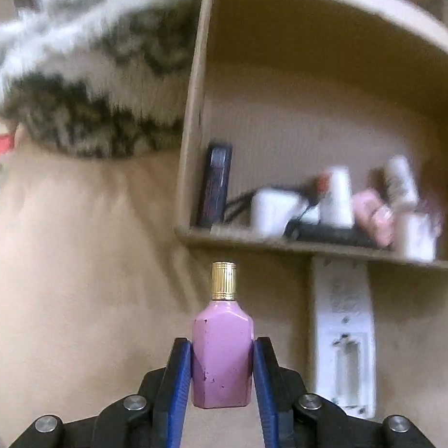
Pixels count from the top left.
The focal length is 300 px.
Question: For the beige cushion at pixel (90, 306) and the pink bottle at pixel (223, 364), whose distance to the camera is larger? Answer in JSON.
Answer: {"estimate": "beige cushion"}

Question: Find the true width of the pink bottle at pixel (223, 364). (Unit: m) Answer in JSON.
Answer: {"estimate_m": 0.024}

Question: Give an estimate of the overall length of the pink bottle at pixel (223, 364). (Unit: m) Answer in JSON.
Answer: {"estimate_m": 0.059}

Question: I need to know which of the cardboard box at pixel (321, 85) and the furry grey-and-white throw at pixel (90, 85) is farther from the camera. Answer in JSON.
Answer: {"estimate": "cardboard box"}

